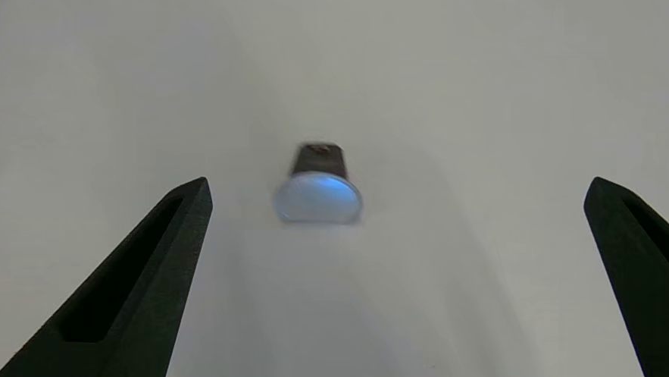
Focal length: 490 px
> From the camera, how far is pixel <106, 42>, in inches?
It's 12in away.
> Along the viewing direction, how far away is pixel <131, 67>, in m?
About 0.30m.
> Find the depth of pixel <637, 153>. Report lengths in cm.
I'd estimate 27cm.
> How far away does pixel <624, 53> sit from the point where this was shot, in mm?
Maybe 290mm.
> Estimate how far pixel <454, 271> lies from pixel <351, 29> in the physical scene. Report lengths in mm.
Close to 157mm.
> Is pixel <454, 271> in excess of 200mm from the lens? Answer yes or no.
yes
